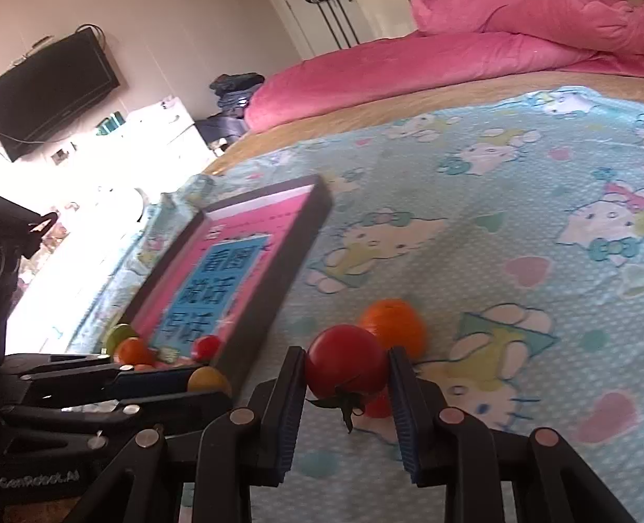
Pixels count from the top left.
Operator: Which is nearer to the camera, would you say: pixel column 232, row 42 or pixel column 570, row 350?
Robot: pixel column 570, row 350
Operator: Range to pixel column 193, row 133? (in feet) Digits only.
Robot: 5
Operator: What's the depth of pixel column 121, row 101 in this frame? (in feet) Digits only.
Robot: 5
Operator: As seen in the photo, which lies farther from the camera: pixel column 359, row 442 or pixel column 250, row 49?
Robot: pixel column 250, row 49
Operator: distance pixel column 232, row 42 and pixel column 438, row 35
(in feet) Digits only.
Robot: 7
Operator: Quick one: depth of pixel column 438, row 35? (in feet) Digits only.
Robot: 2
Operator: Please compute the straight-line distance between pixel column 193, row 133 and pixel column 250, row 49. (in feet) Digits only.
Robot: 5
